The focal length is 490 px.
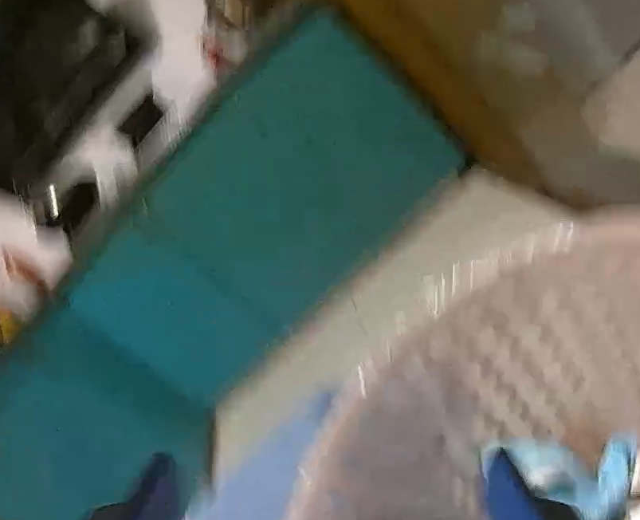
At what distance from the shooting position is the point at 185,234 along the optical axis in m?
1.513

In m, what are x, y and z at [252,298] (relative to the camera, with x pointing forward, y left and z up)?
(1.610, 0.224, -0.125)

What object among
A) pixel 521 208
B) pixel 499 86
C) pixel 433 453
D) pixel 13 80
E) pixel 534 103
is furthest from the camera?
pixel 13 80

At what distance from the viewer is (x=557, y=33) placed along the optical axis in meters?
0.554

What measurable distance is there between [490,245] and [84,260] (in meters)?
1.242

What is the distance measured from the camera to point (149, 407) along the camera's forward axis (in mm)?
1481

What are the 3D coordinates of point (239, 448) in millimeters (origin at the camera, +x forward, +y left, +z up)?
(1454, 259, -587)

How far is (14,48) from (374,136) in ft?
4.421

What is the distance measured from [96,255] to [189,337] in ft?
1.393

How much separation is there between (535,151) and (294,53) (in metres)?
0.766

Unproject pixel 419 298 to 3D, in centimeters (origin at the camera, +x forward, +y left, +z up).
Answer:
(129.3, -26.6, -10.1)

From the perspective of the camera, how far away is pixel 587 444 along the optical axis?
1.037ft

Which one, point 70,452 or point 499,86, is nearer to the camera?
point 499,86

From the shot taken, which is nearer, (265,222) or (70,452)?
(70,452)

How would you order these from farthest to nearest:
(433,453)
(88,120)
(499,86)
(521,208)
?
(88,120) > (521,208) > (499,86) > (433,453)

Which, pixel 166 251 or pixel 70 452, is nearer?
pixel 70 452

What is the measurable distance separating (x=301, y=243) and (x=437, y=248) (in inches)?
16.88

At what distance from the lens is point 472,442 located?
32.6 cm

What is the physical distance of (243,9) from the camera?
1623mm

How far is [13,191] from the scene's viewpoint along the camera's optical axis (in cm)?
178.8

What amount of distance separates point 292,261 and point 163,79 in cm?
92.8

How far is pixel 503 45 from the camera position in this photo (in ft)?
2.385

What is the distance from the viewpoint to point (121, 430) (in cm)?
129.1
